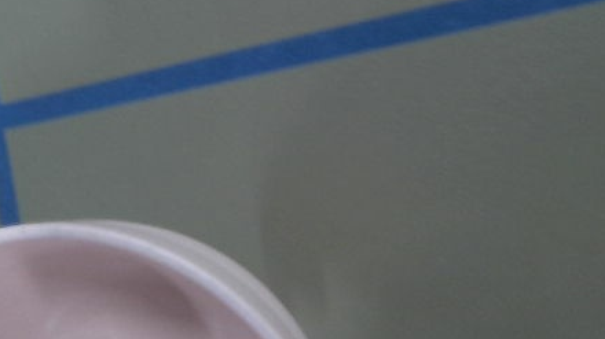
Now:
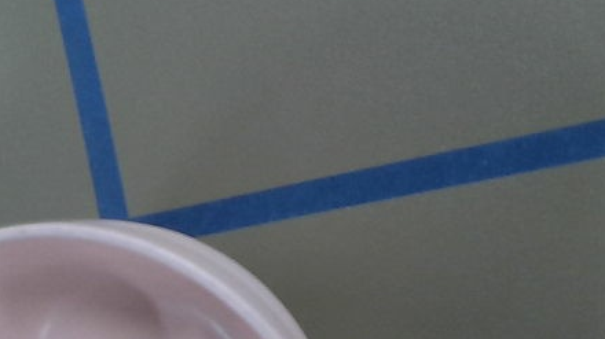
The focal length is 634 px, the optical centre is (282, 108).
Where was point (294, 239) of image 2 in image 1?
[121, 122]
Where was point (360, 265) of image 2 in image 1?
[169, 143]
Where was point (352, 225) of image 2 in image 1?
[164, 111]
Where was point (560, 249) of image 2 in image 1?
[316, 130]
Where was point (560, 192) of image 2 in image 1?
[318, 85]
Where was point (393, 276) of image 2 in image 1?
[193, 152]
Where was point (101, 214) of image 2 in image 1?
out of view
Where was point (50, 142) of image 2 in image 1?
out of view
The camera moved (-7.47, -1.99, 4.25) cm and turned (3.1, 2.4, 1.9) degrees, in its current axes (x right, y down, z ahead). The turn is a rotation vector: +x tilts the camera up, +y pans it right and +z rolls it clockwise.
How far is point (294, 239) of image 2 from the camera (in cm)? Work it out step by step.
Same point in image 1: (121, 122)
Lens distortion: small
Without the rotation = (121, 122) rotated by (-3.1, -2.4, -1.9) degrees = (93, 163)
Parallax in x = 93 - 294 = -201 px
Pixels from centre = 93 - 282 = -189 px
Depth = (focal length · move right - pixels from centre · move ahead) / parallax = (634 · (-7.47) - (-189) · 4.25) / (-201) = (-4735.98 - (-803.25)) / (-201) = -3932.73 / (-201) = 19.6 cm
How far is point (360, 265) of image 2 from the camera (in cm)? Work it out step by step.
Same point in image 1: (169, 143)
Lens distortion: small
Without the rotation = (169, 143) rotated by (-3.1, -2.4, -1.9) degrees = (143, 182)
Parallax in x = 143 - 360 = -217 px
Pixels from centre = 143 - 282 = -139 px
Depth = (focal length · move right - pixels from centre · move ahead) / parallax = (634 · (-7.47) - (-139) · 4.25) / (-217) = (-4735.98 - (-590.75)) / (-217) = -4145.23 / (-217) = 19.1 cm
